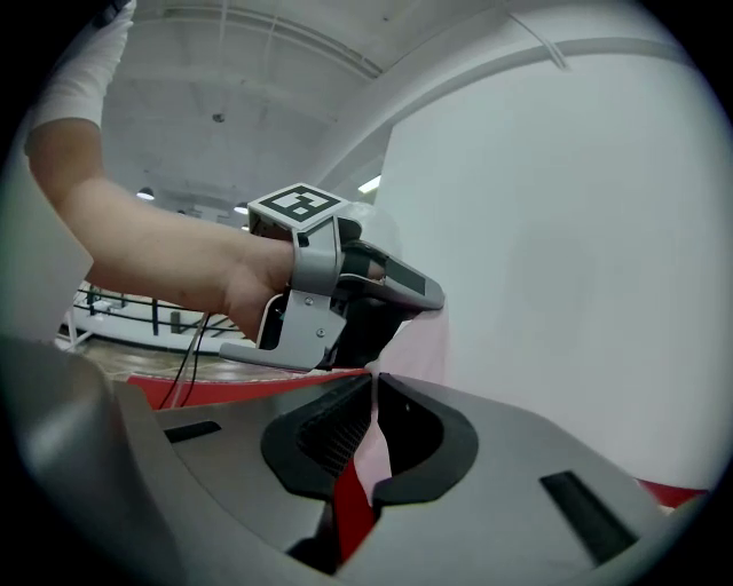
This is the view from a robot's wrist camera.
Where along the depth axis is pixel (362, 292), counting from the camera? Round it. 14cm.
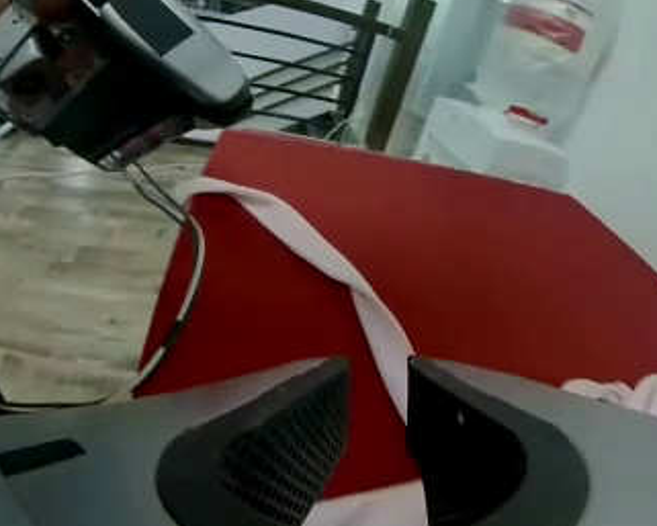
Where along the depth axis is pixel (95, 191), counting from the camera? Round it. 137cm.
